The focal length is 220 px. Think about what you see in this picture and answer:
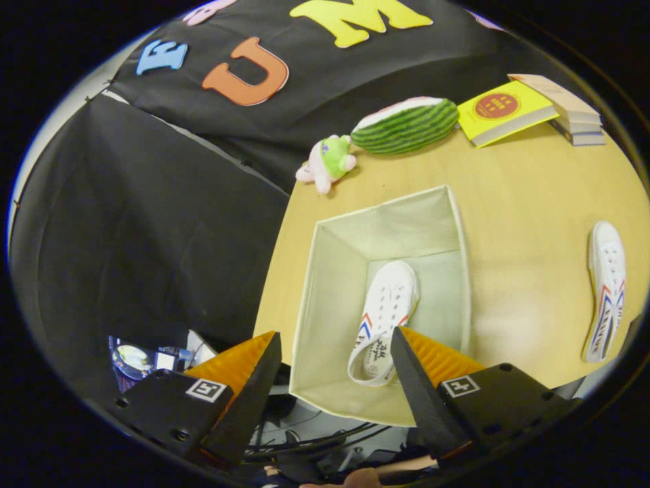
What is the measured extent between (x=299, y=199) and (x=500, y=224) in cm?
62.0

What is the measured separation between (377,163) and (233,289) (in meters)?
0.856

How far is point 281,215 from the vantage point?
1085mm

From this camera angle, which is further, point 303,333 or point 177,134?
point 177,134

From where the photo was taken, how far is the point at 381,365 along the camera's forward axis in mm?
294

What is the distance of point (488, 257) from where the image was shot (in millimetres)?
281

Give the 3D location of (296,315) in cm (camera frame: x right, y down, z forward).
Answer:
(-6.9, 19.6, 49.6)

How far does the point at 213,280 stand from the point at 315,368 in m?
0.785

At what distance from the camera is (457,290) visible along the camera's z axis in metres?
0.292

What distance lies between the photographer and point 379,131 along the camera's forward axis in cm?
43.5

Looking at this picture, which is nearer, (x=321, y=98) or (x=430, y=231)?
(x=430, y=231)

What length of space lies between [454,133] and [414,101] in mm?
154

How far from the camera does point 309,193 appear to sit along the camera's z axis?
72.5 centimetres

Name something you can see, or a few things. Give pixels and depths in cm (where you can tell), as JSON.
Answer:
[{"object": "box", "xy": [328, 271], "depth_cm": 32.3}, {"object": "table", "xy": [524, 202]}]

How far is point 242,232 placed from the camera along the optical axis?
37.60 inches

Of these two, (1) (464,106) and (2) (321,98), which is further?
(2) (321,98)

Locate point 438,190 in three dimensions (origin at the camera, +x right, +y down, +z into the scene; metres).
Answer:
(0.126, -0.070, 0.214)

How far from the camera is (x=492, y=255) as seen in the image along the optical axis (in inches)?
10.90
